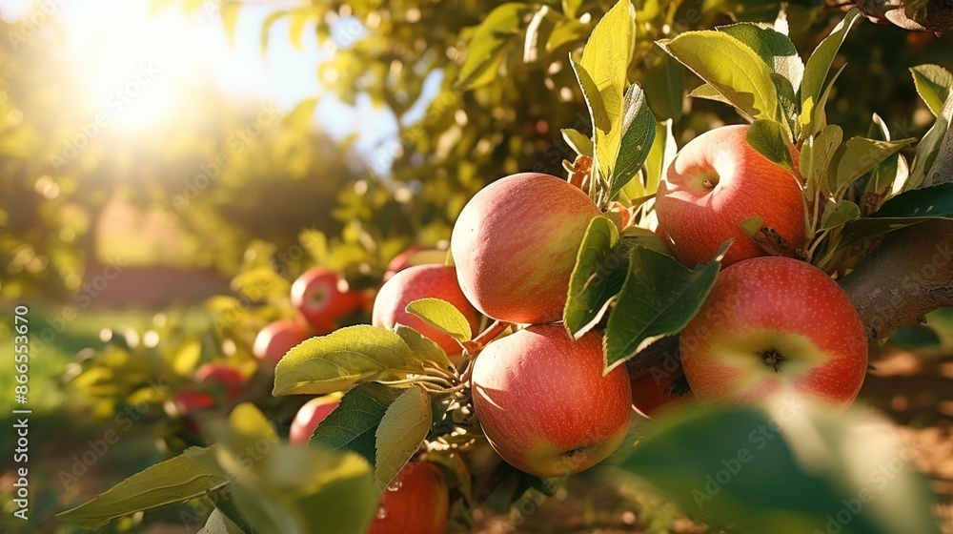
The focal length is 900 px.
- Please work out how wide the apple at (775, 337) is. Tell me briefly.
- Close to 7.7 centimetres.
